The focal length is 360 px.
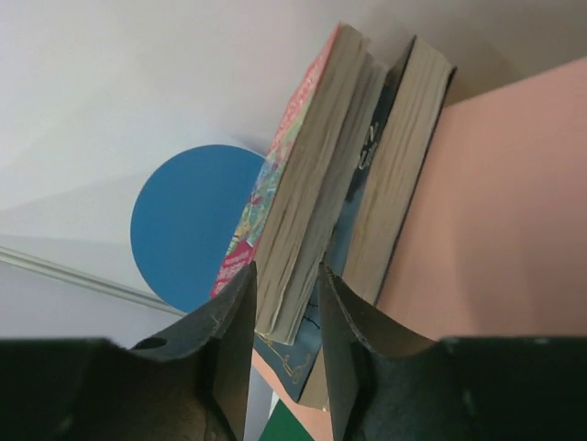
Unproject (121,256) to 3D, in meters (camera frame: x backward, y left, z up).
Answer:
(-0.811, 0.387, -0.080)

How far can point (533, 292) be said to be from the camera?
0.126m

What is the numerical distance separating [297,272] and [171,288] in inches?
9.23

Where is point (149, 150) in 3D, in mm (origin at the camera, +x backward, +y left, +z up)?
(-481, 191, 96)

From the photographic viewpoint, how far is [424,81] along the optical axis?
8.40 inches

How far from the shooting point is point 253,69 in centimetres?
35.3

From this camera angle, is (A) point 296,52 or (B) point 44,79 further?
(B) point 44,79

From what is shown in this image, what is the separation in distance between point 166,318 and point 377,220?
3.138 feet

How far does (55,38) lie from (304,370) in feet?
1.317

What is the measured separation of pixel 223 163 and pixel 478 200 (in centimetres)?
30.1

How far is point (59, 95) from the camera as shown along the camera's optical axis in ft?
1.395

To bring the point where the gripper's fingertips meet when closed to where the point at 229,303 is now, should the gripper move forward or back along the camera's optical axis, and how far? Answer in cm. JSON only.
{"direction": "back", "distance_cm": 4.9}

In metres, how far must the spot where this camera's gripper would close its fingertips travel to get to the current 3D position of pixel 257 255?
0.052

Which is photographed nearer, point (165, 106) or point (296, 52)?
point (296, 52)

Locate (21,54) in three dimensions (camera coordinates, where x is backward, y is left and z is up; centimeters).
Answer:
(-38.4, 29.2, 18.0)

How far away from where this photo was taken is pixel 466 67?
0.315 metres

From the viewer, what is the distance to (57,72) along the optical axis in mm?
396

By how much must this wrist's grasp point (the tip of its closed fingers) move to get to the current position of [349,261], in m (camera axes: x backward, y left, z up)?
(-0.041, -0.033, 0.000)

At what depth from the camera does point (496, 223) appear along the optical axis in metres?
0.149

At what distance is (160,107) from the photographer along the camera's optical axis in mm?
415

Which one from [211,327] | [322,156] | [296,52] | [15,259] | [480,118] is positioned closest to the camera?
[211,327]

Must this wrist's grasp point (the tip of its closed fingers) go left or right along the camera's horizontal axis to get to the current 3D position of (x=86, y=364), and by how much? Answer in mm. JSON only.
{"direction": "left", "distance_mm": 17}

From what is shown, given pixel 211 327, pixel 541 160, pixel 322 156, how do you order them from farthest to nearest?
pixel 322 156 → pixel 541 160 → pixel 211 327

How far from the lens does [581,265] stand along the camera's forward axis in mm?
117

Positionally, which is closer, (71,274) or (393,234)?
(393,234)

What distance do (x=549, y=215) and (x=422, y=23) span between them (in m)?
0.225

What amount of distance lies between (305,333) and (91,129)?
1.383ft
